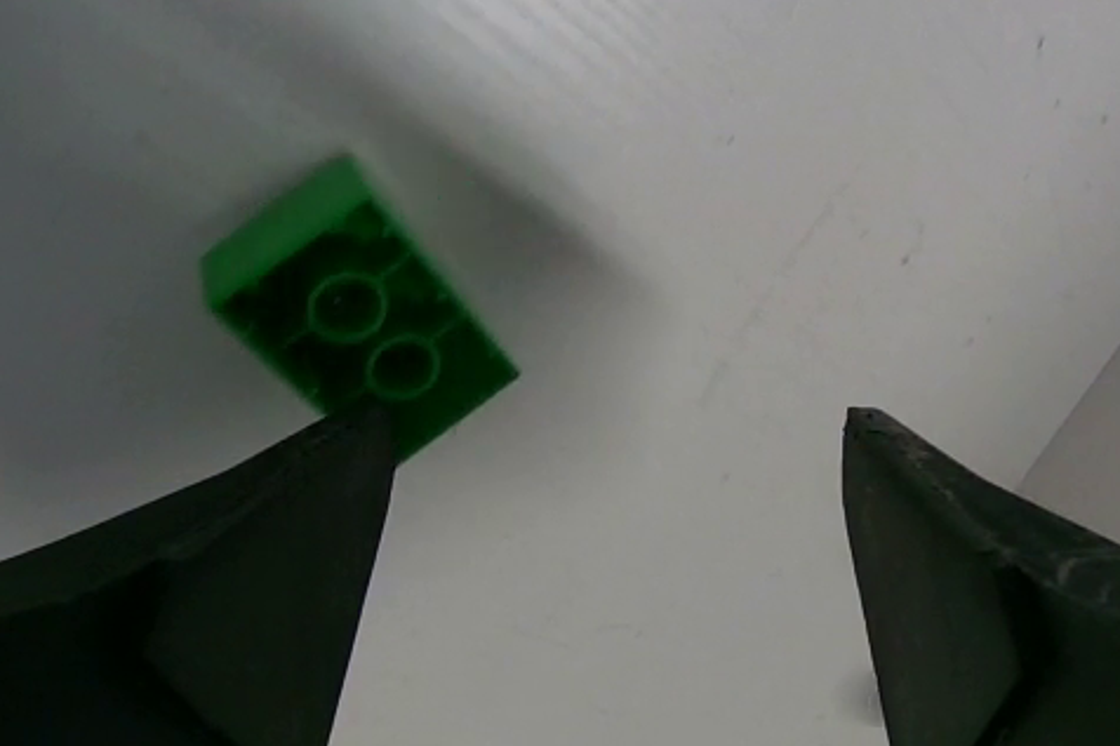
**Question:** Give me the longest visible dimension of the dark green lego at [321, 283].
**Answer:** Approx. 50 mm

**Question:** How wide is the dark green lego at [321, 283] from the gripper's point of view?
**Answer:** Approx. 31 mm

